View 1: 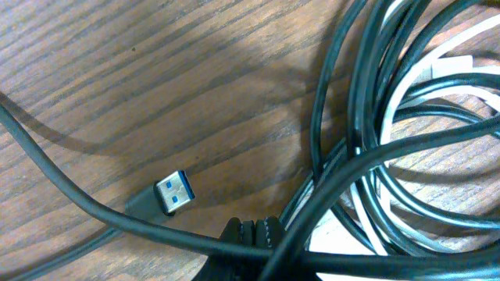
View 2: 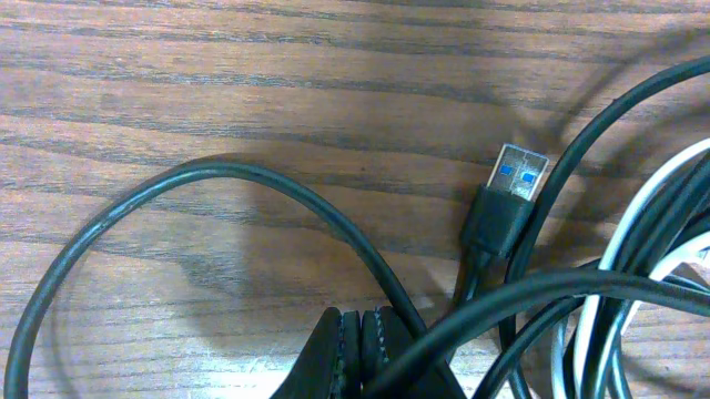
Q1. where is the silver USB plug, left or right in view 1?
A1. left

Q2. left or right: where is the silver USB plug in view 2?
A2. right

